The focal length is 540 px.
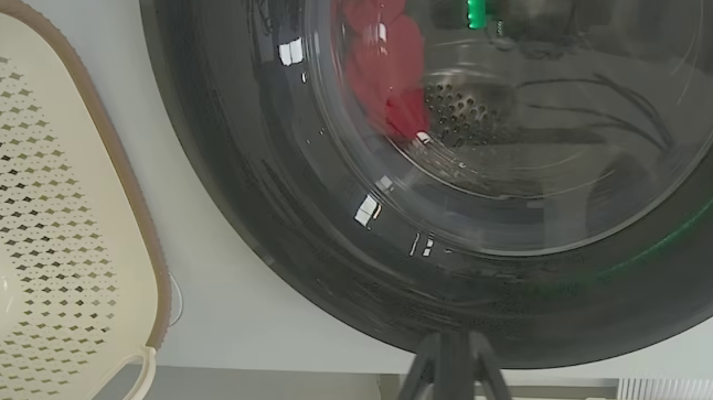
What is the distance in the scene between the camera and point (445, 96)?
493 mm

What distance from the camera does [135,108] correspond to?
493mm

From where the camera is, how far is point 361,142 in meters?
0.47

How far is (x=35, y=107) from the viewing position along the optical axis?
492mm

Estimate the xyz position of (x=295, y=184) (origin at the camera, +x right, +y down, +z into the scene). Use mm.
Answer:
(-44, -10, 434)

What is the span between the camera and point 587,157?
403mm

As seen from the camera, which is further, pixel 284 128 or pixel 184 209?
pixel 184 209

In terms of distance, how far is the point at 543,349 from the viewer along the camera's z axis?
41.0cm

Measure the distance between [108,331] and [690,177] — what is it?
1.686ft

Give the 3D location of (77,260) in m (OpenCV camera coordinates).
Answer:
(-0.255, 0.060, 0.544)

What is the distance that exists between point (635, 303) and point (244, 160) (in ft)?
1.04

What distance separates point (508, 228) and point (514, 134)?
0.08m

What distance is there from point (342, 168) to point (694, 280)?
0.933 ft

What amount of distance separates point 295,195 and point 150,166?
6.03 inches

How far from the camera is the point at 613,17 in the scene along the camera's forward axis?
0.37 metres

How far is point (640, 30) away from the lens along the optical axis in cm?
36.0

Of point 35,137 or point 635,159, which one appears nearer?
point 635,159

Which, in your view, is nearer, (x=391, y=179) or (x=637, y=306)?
(x=637, y=306)

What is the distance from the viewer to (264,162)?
42.9 centimetres

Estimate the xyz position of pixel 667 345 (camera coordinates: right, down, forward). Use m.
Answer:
(0.281, 0.129, 0.433)

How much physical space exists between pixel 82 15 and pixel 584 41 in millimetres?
378
